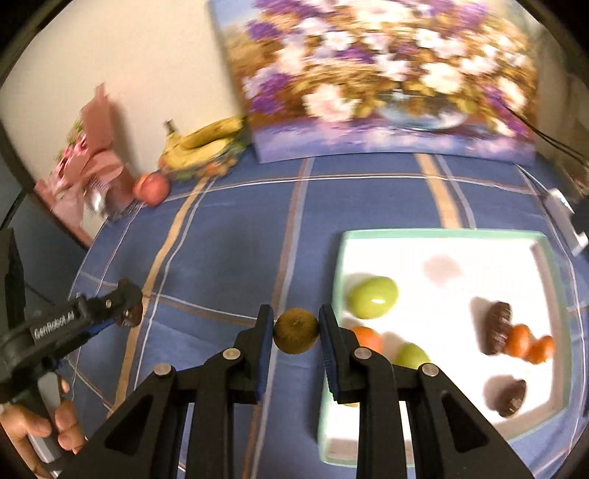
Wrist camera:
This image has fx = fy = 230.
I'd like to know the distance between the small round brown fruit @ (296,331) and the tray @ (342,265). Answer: Around 0.122 m, point to point.
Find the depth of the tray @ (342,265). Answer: Estimated at 0.223 m.
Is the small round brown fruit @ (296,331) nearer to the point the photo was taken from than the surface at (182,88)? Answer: Yep
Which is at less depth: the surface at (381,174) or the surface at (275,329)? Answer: The surface at (275,329), it seems.
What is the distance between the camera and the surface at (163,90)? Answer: Around 0.357 m.
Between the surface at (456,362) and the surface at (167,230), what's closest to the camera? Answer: The surface at (456,362) is closer to the camera.
